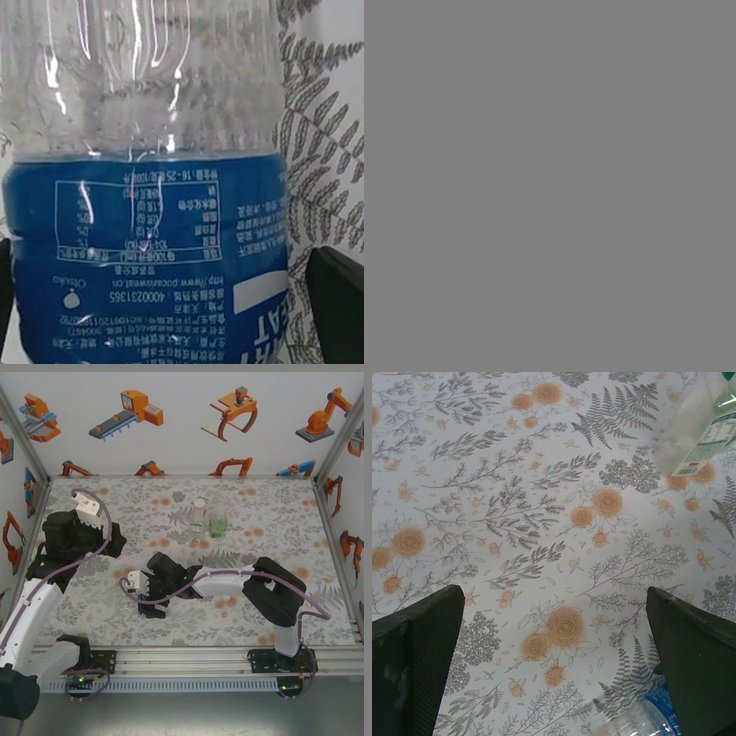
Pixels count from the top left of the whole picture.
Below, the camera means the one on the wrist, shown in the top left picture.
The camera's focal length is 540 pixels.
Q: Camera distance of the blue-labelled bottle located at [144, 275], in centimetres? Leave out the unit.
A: 10.2
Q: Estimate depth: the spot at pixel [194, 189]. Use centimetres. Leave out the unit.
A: 10.3
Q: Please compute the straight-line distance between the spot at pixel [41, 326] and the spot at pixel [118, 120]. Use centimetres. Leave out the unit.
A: 4.4
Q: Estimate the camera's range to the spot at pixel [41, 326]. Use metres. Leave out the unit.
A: 0.107
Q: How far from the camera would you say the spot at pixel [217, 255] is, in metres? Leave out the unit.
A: 0.104
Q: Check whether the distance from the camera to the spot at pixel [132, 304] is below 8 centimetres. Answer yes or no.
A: no
